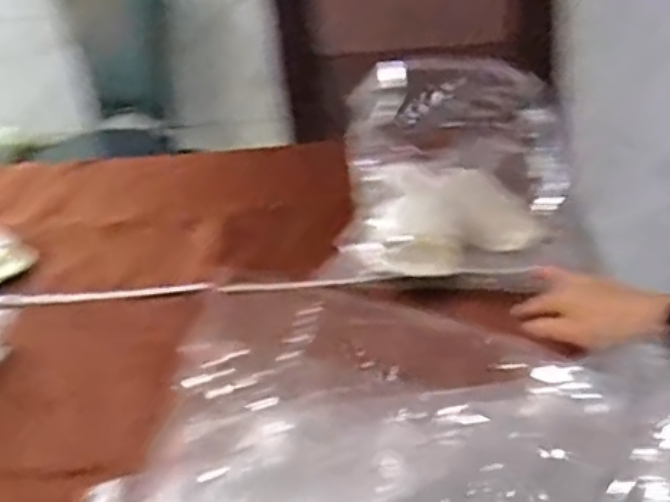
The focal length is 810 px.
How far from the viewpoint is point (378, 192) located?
3.142ft

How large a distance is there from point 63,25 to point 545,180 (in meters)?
2.042

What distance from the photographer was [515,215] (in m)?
0.957

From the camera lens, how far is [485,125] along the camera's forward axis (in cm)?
100.0

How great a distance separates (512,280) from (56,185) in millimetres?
740

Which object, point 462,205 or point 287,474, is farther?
point 462,205

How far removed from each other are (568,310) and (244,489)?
30.4cm

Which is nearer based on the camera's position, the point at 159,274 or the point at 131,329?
the point at 131,329

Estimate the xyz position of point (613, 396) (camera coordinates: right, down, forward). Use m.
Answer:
(0.198, 0.104, 0.570)

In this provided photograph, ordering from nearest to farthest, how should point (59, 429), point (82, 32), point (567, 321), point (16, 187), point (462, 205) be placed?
point (567, 321) → point (59, 429) → point (462, 205) → point (16, 187) → point (82, 32)

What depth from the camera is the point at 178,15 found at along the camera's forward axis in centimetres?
260.6

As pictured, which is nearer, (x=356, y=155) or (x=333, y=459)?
(x=333, y=459)

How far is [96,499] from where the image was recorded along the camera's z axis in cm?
62.3

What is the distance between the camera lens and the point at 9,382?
31.15 inches

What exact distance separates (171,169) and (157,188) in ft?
0.139

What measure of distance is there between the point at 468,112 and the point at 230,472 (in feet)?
1.896

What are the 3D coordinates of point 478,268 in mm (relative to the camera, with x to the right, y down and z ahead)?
(155, 19, 870)

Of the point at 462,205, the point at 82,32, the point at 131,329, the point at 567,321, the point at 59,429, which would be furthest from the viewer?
the point at 82,32

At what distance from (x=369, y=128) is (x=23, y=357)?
48.6 cm

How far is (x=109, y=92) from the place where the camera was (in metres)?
2.736

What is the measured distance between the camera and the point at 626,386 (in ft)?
1.865

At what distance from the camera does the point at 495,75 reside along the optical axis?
101.2 centimetres

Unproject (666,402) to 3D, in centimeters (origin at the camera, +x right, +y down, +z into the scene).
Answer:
(23.3, 10.7, 56.0)
